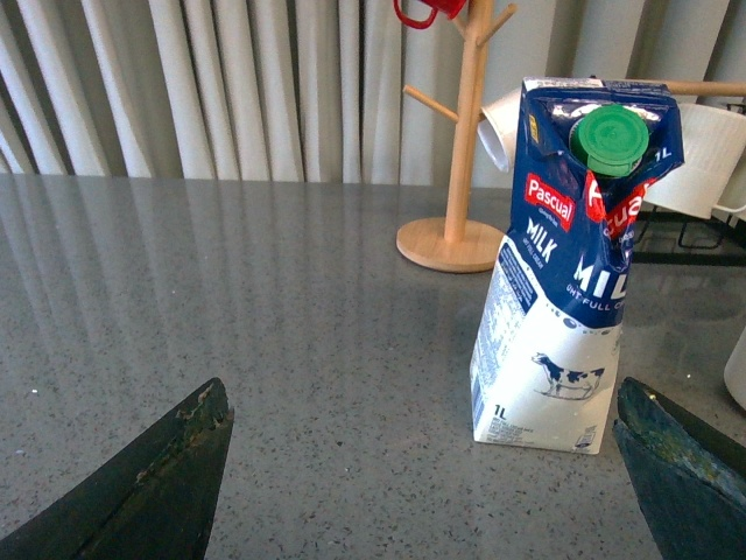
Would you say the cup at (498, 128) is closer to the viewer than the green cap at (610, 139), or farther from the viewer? farther
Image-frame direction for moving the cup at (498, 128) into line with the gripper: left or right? left
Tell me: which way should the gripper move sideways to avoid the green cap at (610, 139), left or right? left
